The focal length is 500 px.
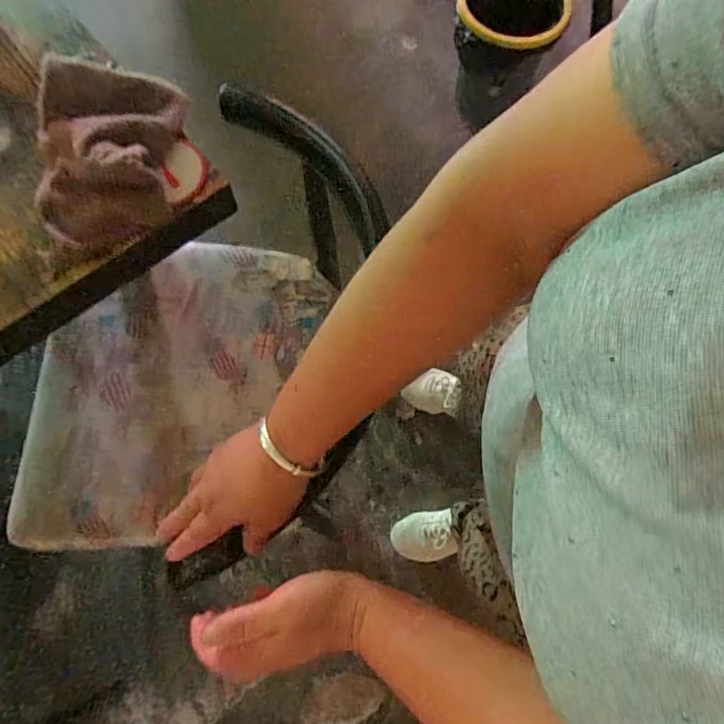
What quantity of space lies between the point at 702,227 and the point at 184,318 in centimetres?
72.5

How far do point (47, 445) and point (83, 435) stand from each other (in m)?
0.047

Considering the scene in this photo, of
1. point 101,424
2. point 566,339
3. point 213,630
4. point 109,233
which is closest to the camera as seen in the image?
point 566,339

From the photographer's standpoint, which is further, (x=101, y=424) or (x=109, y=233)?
(x=101, y=424)

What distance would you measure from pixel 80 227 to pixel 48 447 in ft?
1.232

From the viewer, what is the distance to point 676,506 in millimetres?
150

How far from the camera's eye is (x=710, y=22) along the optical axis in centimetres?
14.6

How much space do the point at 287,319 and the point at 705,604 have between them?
68.5cm

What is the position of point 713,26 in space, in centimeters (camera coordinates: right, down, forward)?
(10.2, -9.7, 14.6)

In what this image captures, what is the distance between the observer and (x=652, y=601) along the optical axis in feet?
0.493

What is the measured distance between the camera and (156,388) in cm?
73.2

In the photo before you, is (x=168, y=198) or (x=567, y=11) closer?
(x=168, y=198)

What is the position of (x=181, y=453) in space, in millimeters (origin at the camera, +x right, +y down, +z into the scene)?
(-256, 130, 713)

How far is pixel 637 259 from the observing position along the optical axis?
0.570 feet

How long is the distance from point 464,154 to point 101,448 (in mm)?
660

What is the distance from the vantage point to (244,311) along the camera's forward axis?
2.543 feet

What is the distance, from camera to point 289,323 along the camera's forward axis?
77.6 centimetres

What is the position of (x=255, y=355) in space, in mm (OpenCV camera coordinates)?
(-160, -9, 756)

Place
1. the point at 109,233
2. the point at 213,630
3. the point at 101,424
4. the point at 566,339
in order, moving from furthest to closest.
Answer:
1. the point at 101,424
2. the point at 109,233
3. the point at 213,630
4. the point at 566,339

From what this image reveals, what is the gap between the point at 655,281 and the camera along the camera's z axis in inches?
6.51

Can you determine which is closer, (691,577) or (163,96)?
(691,577)

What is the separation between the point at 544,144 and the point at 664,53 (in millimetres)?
89

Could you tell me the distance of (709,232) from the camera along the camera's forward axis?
151mm
